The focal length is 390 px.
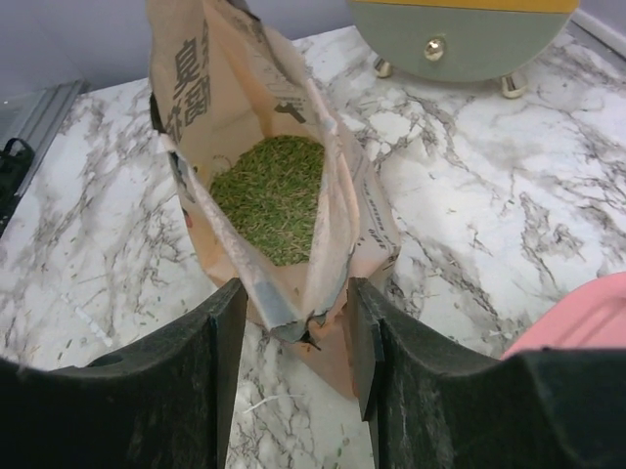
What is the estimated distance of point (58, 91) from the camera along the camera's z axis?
647 mm

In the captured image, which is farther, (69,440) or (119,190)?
(119,190)

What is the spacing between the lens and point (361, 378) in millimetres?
117

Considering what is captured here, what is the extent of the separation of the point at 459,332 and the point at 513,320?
0.123 ft

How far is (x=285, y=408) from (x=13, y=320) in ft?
0.906

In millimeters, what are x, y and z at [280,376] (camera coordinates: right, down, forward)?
(-24, 99, 271)

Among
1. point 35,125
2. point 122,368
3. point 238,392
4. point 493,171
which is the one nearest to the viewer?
point 122,368

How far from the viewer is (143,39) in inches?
24.03

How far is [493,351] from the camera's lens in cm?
25.4

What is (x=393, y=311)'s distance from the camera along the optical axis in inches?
4.18

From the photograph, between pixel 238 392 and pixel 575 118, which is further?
pixel 575 118

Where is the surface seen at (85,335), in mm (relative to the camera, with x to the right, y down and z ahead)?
(-195, 84, 324)

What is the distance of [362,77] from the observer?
1.611ft

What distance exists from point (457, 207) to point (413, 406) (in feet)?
0.976

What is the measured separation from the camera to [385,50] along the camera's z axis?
43.3cm

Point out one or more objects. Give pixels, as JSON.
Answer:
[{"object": "litter", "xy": [273, 194]}]

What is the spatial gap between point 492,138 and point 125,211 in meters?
0.388

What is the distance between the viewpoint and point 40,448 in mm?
40
